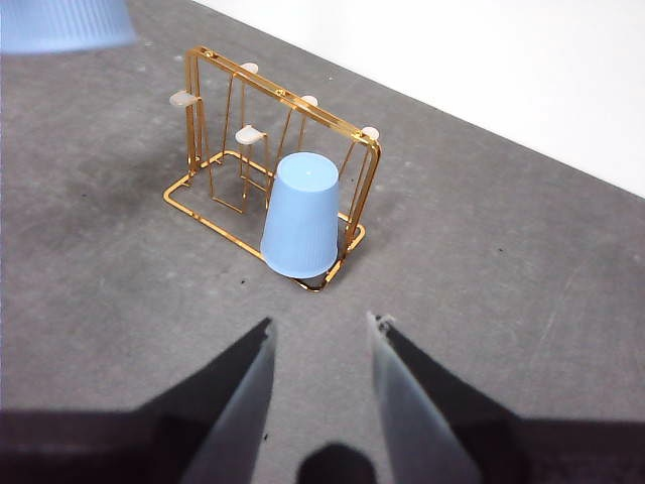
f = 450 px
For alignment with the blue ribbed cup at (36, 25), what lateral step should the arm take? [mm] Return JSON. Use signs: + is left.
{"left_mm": 202}
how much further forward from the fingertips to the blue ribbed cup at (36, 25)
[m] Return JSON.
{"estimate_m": 0.231}
